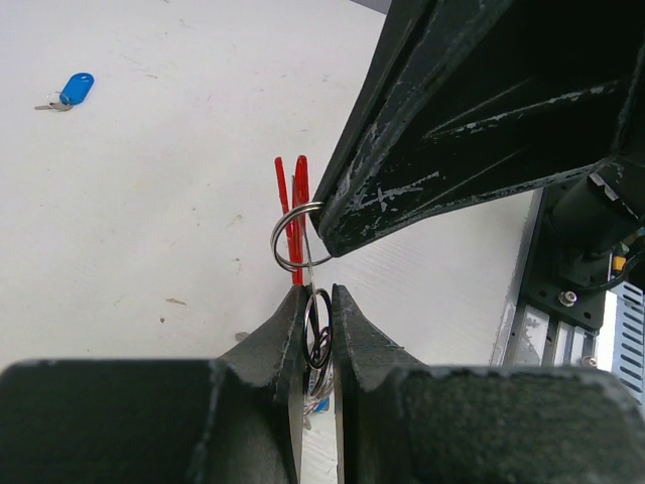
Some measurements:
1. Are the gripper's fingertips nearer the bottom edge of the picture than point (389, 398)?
No.
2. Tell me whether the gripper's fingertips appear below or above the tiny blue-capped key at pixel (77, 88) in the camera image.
Below.
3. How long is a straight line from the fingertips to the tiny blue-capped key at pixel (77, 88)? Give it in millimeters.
385 millimeters.
